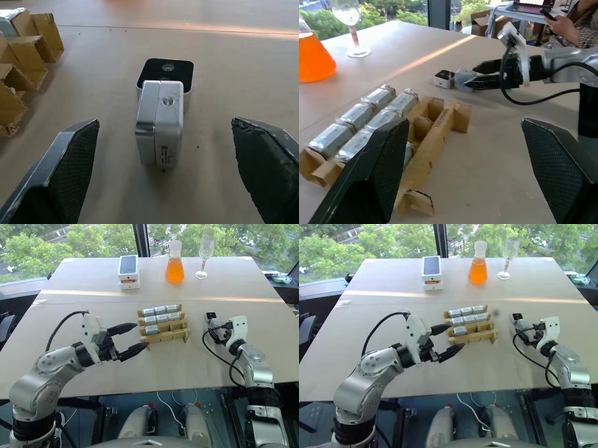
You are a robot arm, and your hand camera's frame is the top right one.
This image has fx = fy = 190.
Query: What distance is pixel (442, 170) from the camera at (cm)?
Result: The estimated depth of pixel (442, 170) from the camera is 23.3 centimetres.
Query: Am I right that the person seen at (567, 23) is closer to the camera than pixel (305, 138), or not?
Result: nope
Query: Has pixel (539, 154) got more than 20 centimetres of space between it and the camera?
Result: nope
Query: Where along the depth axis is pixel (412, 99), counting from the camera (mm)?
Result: The z-distance from the camera to pixel (412, 99) is 282 millimetres.
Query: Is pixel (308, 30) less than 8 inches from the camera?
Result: nope
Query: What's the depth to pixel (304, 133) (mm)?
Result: The estimated depth of pixel (304, 133) from the camera is 278 millimetres.
